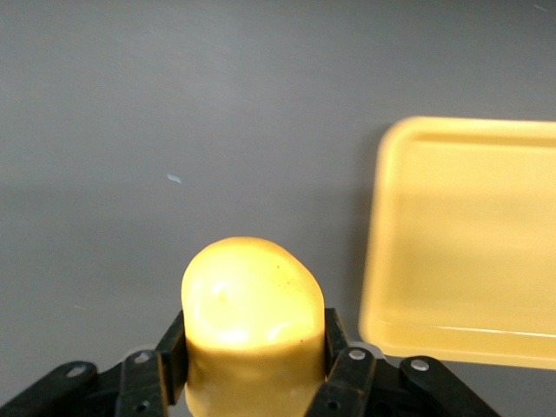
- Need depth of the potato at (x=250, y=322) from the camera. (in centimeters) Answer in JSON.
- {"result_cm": 12.6}
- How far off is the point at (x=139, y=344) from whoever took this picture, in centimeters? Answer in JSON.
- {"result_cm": 43.5}
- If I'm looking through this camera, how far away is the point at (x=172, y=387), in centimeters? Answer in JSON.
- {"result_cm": 12.2}
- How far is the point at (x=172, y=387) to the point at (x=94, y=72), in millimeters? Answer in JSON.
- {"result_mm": 355}
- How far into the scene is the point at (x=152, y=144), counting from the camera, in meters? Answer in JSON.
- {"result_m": 0.370}
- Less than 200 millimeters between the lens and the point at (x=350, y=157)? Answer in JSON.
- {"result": false}
